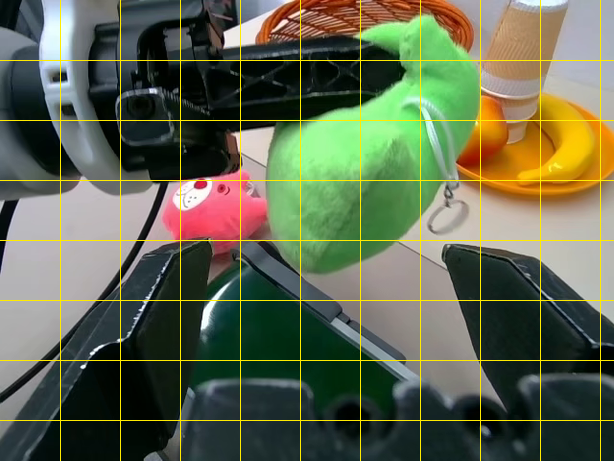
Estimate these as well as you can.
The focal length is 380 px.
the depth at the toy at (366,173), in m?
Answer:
Around 0.094 m
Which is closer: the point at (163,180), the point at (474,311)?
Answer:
The point at (474,311)
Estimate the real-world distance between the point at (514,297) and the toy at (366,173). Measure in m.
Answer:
Around 0.042 m
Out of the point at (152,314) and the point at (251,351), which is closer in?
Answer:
The point at (152,314)
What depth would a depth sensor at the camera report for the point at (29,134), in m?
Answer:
Around 0.122 m
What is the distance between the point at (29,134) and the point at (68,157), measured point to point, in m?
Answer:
Around 0.013 m
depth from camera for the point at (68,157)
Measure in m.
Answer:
Around 0.129 m
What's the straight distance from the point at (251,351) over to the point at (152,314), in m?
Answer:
Around 0.171 m
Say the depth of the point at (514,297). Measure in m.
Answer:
Around 0.074 m
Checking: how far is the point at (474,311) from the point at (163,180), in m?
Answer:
Around 0.108 m
